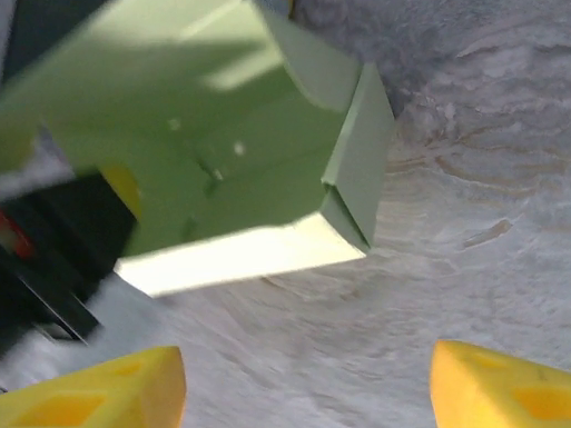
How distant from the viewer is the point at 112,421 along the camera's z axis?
6.5 centimetres

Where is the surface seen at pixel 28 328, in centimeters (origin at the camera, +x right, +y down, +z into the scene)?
(-11.1, 5.0, 19.3)

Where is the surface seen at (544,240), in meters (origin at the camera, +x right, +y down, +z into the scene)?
(0.119, 0.012, 0.194)

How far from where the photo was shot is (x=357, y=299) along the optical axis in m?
0.243

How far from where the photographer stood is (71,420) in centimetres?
7.5

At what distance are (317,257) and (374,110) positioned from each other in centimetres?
8.4

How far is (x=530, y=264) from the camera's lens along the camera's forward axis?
0.196m

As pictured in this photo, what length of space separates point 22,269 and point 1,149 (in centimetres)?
7.6

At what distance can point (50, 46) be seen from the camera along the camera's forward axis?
1.346 ft

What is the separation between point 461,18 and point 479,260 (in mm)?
139

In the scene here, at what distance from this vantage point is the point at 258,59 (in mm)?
211

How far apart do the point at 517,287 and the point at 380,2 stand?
7.70 inches

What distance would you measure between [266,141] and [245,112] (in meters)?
0.024

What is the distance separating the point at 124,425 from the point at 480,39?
0.247m

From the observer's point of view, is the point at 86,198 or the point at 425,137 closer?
the point at 86,198

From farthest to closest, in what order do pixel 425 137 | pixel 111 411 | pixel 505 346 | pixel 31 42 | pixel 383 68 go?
pixel 31 42
pixel 383 68
pixel 425 137
pixel 505 346
pixel 111 411

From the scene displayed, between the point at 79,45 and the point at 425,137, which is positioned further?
the point at 425,137

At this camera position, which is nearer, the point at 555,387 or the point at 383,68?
the point at 555,387

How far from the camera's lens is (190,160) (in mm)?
310

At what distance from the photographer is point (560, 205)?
0.193m

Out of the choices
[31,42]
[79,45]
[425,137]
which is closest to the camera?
[79,45]

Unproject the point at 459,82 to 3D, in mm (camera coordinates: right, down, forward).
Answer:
(96, -73, 234)

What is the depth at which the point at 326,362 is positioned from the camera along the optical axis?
24.6 cm
